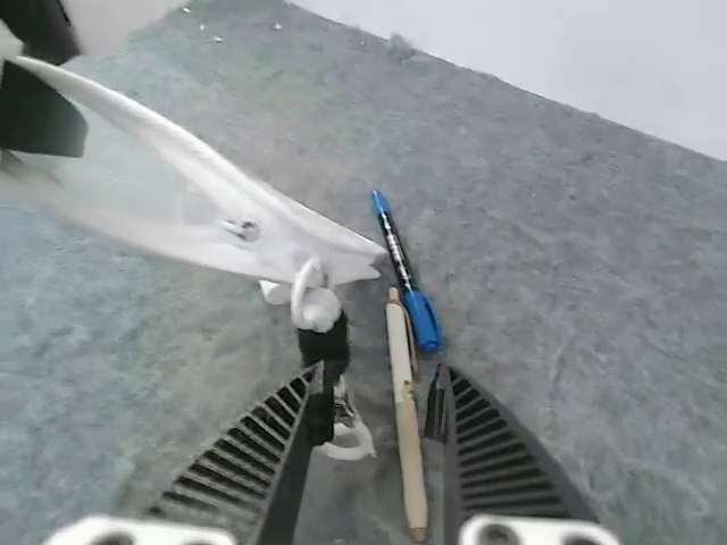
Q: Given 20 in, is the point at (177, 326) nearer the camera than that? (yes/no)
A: yes
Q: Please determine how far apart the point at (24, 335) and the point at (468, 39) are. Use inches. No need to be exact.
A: 19 in
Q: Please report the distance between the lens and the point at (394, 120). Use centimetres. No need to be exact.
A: 48 cm
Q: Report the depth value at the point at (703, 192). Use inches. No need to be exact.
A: 16 in
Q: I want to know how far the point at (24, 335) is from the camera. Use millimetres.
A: 360 mm
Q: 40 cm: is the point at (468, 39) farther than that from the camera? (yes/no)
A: yes
